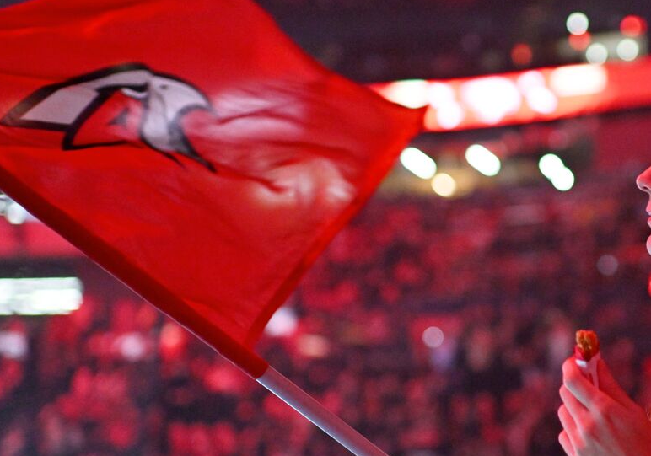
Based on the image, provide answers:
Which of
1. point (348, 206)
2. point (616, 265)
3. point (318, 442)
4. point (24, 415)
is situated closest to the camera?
point (348, 206)

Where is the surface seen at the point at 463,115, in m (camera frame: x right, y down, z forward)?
(1.31, -1.06, 9.43)

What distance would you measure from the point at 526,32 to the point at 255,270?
8200mm

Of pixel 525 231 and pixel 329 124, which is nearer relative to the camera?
pixel 329 124

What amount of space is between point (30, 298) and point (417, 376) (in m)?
2.92

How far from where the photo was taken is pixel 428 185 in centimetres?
916

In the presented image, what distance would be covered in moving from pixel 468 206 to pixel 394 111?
7.02 m

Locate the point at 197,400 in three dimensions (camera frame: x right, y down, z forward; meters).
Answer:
(-0.86, 1.16, 6.73)

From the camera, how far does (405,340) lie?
7721 millimetres

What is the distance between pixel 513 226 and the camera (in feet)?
28.2

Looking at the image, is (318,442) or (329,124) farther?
(318,442)

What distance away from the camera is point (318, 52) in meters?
9.31

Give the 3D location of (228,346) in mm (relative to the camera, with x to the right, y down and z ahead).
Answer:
(-114, 139, 1178)

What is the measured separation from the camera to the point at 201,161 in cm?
154

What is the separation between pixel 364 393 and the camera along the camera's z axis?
7.29 m

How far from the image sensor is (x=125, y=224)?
1.30m

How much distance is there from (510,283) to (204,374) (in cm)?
265

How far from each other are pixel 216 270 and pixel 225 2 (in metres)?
0.75

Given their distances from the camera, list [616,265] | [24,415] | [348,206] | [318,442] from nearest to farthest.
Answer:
1. [348,206]
2. [24,415]
3. [318,442]
4. [616,265]

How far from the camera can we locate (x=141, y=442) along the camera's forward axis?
5.79m

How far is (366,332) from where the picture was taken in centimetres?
782

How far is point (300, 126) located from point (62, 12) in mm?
431

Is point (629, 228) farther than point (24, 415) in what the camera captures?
Yes
